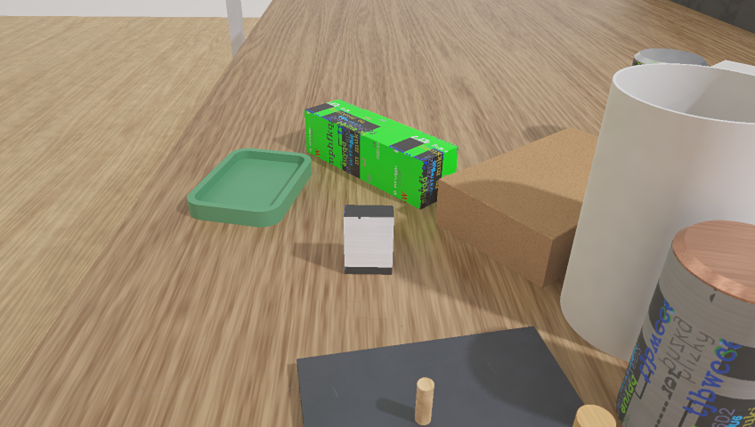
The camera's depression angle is 31 deg.
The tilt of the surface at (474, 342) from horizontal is 0 deg.
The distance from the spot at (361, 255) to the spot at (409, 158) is 123mm.
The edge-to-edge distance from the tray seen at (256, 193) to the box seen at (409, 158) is 24mm.
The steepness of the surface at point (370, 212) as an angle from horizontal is 2 deg.
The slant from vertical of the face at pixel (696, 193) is 0 deg.
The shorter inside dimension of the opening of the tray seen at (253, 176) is 76mm.
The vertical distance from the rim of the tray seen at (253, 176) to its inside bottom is 9mm.
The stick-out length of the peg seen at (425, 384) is 28mm.
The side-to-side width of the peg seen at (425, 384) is 9mm.
